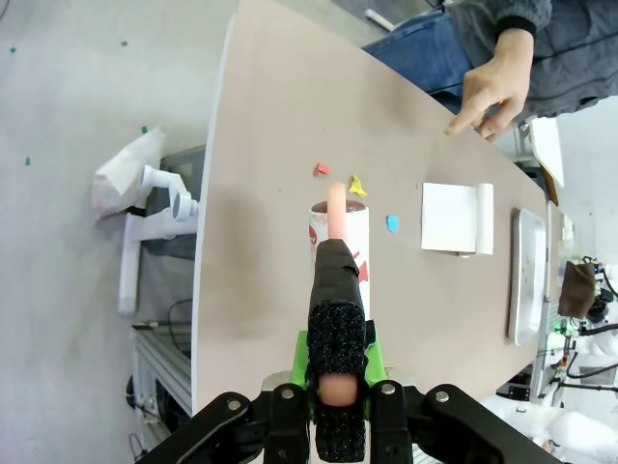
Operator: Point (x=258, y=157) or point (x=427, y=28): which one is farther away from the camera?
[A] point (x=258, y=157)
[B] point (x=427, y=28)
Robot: B
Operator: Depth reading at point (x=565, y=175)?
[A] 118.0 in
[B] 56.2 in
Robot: A
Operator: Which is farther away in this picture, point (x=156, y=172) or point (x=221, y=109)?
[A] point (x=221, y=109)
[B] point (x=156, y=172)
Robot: B
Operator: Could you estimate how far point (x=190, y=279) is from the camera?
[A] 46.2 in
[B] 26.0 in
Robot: A
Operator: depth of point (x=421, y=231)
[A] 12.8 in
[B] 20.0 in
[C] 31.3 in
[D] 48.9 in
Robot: B
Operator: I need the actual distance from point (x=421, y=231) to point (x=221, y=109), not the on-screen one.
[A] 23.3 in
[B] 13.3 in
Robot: B
